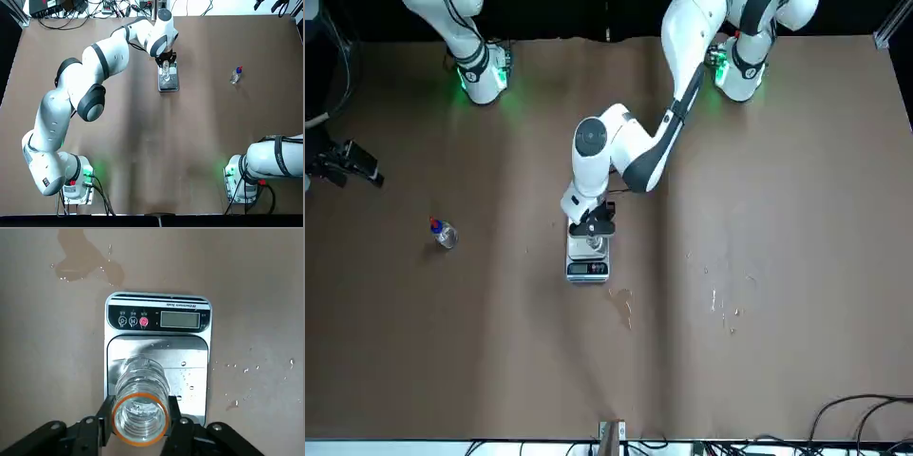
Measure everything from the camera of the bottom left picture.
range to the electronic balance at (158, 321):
25.5 cm
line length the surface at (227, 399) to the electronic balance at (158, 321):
16.8 cm
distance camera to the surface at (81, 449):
7.7 cm
